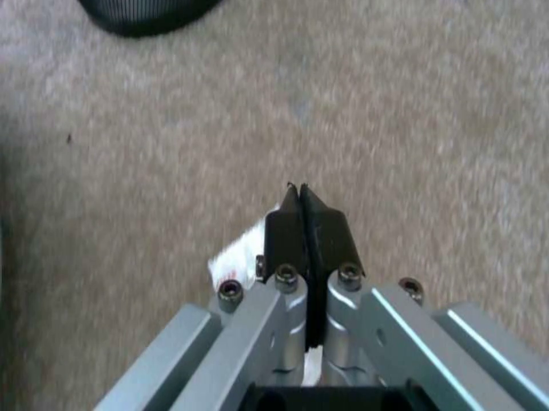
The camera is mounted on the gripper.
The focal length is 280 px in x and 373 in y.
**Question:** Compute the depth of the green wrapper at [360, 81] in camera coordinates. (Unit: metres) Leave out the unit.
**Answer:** No green wrapper in this image.

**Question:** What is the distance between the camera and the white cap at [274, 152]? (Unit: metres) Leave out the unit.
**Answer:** No white cap in view.

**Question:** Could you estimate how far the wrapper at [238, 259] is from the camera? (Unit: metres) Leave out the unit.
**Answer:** 0.154

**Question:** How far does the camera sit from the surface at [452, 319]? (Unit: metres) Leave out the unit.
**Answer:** 0.072

